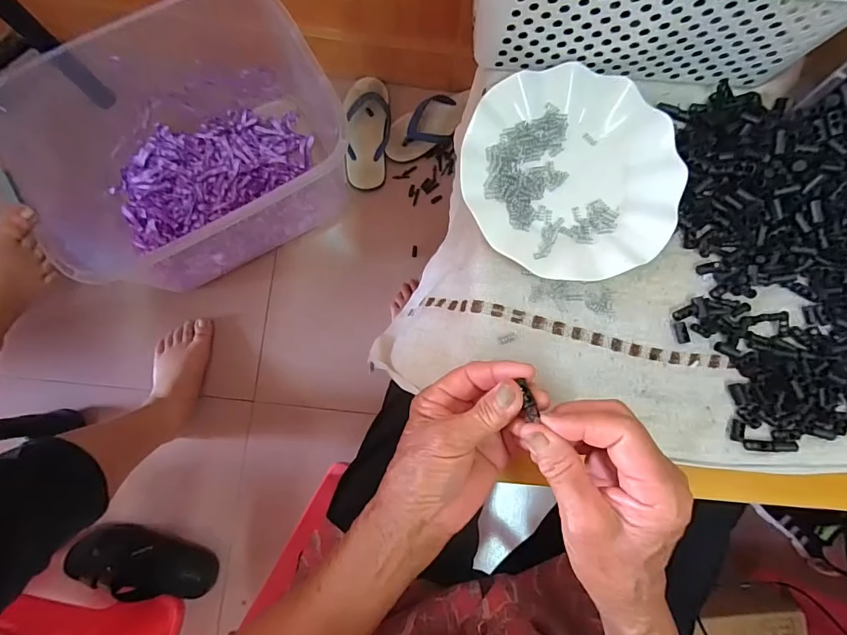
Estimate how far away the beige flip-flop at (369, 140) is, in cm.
89.2
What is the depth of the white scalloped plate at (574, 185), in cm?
37.1
